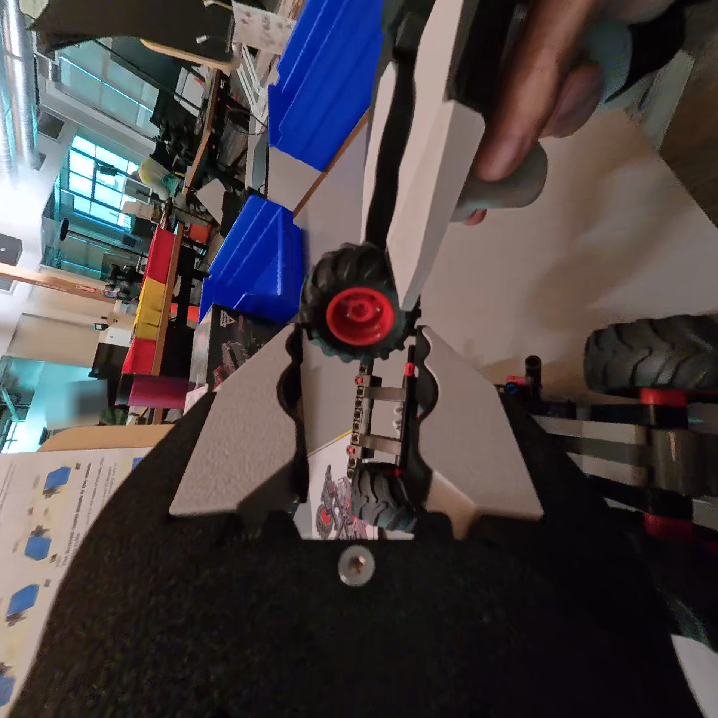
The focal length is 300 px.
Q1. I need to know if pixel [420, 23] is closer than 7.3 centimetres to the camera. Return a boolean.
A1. False

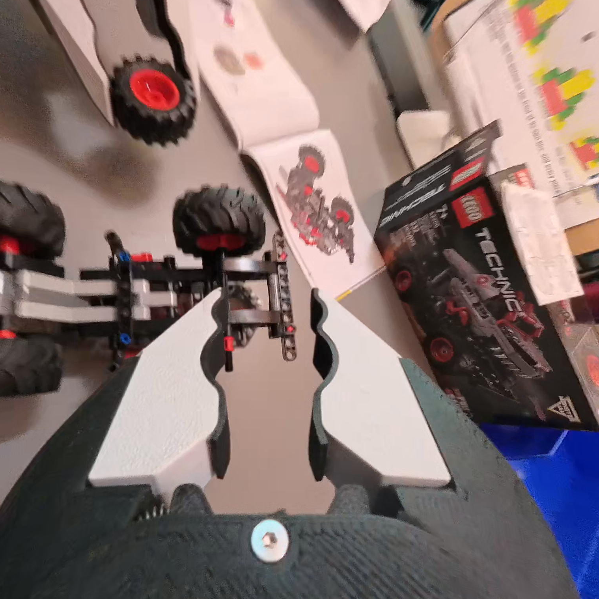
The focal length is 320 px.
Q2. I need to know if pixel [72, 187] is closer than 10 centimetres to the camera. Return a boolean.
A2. False

